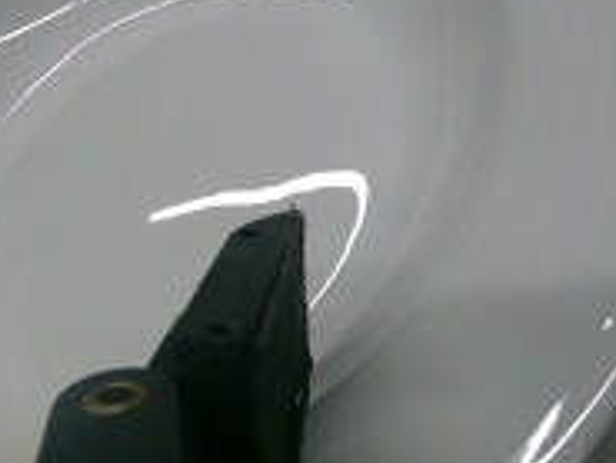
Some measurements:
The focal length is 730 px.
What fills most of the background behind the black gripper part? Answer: A smooth, pale grey curved surface fills most of the background.
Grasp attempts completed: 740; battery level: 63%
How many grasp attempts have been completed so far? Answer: So far, 740 grasp attempts have been completed.
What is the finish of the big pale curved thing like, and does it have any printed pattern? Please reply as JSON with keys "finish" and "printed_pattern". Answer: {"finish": "smooth and glossy", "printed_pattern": false}
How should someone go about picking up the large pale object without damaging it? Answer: Grip it gently but securely by its edge, since its slick surface could slip.
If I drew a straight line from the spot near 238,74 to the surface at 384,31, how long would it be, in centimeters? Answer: 3.7
